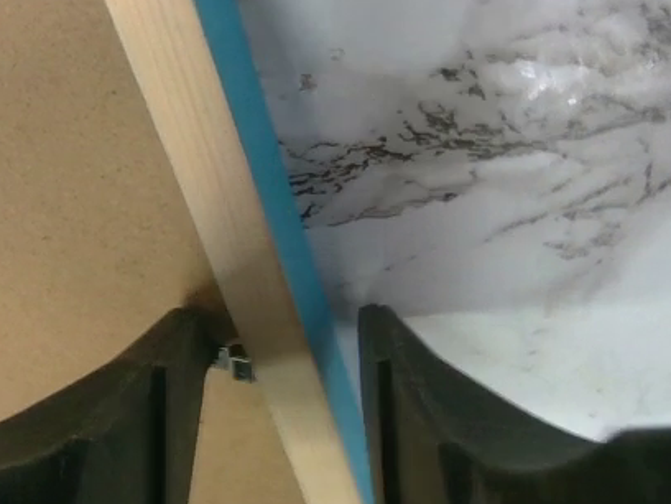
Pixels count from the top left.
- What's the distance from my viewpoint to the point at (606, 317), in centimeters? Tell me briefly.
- The point at (606, 317) sits 14.9 centimetres from the camera.
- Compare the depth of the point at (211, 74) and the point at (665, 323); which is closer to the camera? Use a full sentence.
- Checking the point at (211, 74) against the point at (665, 323), the one with less depth is the point at (211, 74).
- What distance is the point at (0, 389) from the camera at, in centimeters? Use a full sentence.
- The camera sees the point at (0, 389) at a depth of 17.8 centimetres.
